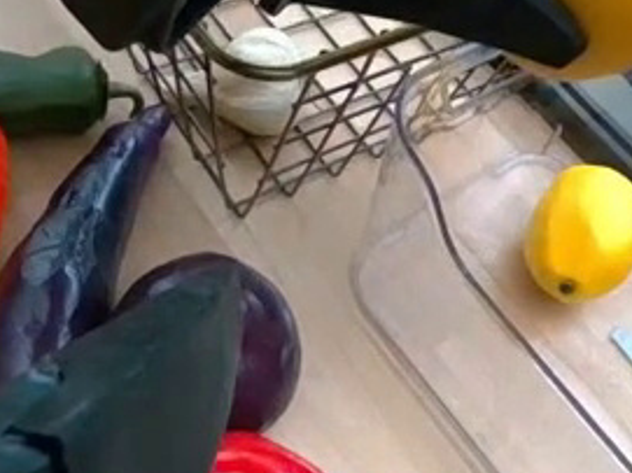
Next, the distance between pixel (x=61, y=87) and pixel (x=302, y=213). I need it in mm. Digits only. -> 115
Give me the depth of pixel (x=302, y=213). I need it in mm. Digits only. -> 350
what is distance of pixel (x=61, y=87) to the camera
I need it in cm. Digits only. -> 32.4
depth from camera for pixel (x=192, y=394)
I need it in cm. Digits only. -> 8.9
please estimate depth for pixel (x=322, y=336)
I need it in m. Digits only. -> 0.321
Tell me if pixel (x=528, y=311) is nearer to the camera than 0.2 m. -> No.
